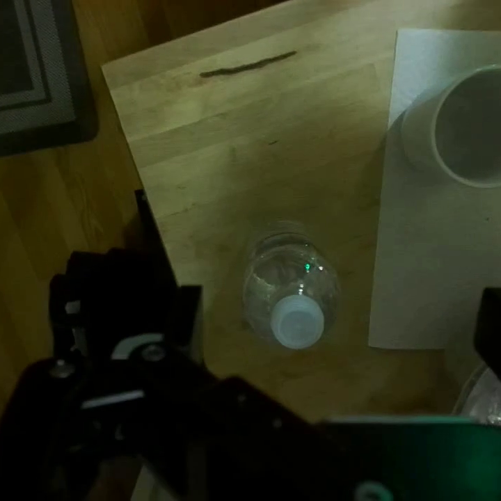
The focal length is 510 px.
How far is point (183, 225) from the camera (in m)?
0.46
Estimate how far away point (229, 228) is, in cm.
45.7
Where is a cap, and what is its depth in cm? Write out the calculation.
Location: (297, 315)
Endpoints: (297, 294), (297, 348)
Size in pixels = 348 - 294 = 54 px
Physical size: about 2.9 cm
Depth = focal length * physical size / size in pixels = 510 * 2.9 / 54 = 27.4 cm
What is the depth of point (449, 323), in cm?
46.9
